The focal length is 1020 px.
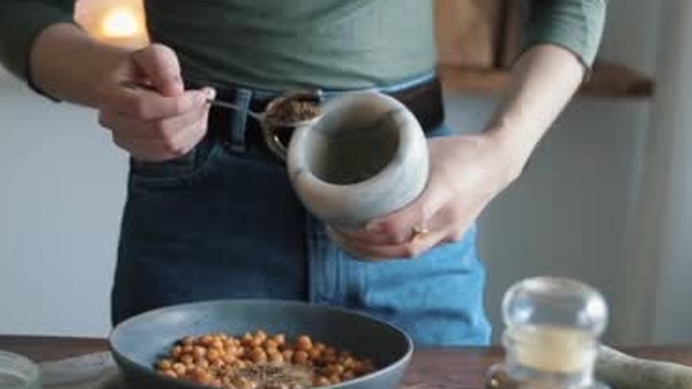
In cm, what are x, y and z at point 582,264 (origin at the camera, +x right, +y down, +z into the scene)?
(59, 17, 256)

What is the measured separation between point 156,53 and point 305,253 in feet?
1.00

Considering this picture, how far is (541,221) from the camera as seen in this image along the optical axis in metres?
2.56

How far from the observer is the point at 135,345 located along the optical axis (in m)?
0.91

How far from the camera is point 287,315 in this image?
3.28 feet

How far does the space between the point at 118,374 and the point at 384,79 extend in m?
0.44

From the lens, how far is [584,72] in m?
1.16

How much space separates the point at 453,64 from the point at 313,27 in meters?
1.30

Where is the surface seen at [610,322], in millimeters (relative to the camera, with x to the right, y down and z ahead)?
(640, 311, 2504)

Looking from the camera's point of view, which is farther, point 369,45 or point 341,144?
point 369,45

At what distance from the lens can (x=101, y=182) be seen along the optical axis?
2.59 metres

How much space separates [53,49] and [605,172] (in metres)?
1.74

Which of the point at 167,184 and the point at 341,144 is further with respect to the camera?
the point at 167,184

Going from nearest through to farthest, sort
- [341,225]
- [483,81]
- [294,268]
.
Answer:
[341,225] → [294,268] → [483,81]

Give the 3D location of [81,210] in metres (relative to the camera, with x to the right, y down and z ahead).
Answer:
(-0.68, 0.04, 2.59)

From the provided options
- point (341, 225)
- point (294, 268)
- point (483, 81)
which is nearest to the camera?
point (341, 225)

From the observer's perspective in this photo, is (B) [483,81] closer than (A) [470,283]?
No

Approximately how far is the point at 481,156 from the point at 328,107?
21cm

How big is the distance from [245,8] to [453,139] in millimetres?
283

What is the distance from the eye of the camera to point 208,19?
3.63 feet

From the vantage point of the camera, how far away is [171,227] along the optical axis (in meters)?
1.10

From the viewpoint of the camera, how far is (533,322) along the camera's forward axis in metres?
0.65

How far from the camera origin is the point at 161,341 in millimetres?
939
